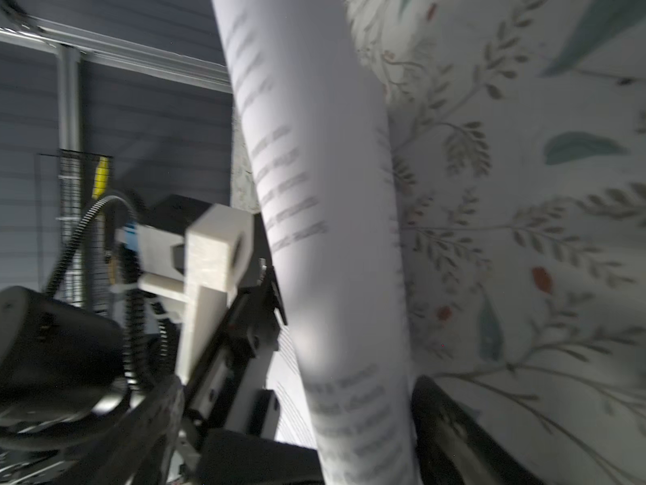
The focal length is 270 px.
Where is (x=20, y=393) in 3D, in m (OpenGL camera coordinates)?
(-0.138, -0.065, -0.113)

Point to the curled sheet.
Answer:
(323, 210)

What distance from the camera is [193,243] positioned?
0.109 metres

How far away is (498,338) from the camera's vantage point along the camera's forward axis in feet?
0.438

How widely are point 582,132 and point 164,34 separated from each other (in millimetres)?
801

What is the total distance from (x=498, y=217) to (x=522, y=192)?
0.013 metres

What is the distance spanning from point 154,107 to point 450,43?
2.467 ft

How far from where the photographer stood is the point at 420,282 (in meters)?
0.172

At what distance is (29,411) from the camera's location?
11.8cm

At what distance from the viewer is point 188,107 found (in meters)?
0.698

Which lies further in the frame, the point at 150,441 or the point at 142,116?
the point at 142,116

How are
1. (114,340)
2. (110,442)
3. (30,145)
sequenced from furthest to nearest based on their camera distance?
(30,145)
(114,340)
(110,442)

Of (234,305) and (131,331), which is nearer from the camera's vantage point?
(131,331)

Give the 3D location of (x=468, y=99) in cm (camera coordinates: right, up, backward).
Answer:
(7.3, 6.8, -14.5)

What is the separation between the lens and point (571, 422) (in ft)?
0.366

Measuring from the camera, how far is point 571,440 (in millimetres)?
112

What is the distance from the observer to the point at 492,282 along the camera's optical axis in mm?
135

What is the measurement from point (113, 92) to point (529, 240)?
84.8cm
